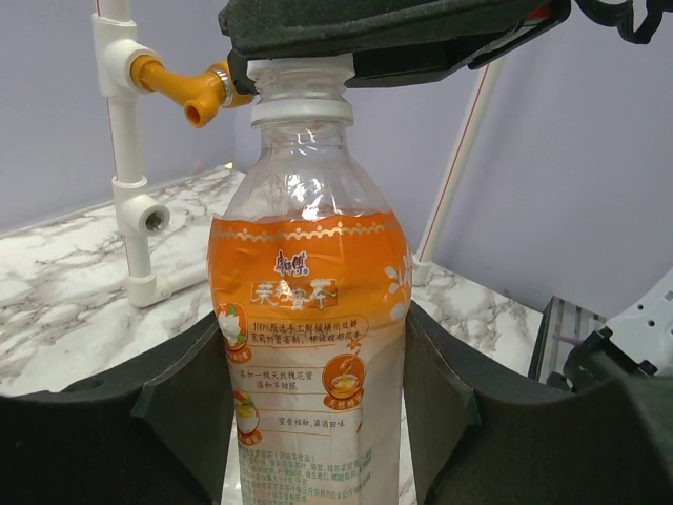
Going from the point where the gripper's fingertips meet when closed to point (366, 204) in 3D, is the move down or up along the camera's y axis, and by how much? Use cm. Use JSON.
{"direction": "up", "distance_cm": 3.3}

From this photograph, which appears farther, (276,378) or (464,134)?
(464,134)

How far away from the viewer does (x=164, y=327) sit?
0.505 meters

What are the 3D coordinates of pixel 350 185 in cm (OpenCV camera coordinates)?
(0.3, -2.0, 11.2)

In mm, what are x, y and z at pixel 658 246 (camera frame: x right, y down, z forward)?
(490, -17, 626)

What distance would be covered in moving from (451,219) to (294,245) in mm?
710

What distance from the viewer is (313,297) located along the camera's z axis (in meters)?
0.102

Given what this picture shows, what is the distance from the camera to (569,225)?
26.65 inches

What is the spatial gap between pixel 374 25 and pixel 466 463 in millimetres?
97

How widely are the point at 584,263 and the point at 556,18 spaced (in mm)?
675

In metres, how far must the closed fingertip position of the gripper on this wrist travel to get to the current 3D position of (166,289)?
0.445

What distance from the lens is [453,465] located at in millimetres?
74

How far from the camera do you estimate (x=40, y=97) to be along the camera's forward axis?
572 millimetres

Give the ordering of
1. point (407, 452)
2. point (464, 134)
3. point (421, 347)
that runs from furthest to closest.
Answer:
point (464, 134), point (407, 452), point (421, 347)

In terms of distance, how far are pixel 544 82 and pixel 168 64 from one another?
0.621 meters

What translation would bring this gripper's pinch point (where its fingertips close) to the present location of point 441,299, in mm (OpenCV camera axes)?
(174, 50, 531)

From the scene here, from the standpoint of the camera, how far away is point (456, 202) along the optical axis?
75.6 centimetres

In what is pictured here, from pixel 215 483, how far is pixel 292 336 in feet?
0.153

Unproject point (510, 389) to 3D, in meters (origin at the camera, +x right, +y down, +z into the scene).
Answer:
(0.029, 0.023, 0.070)

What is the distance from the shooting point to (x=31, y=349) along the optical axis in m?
0.441

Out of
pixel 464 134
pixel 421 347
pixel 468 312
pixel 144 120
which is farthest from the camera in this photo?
pixel 144 120

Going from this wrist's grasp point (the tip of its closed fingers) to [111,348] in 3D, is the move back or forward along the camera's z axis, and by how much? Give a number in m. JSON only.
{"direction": "forward", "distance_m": 0.314}

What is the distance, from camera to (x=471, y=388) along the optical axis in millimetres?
72

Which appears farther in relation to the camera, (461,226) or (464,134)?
(461,226)

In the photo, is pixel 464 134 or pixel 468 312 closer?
pixel 464 134

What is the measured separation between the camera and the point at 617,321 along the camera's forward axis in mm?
403

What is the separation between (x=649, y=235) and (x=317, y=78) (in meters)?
0.706
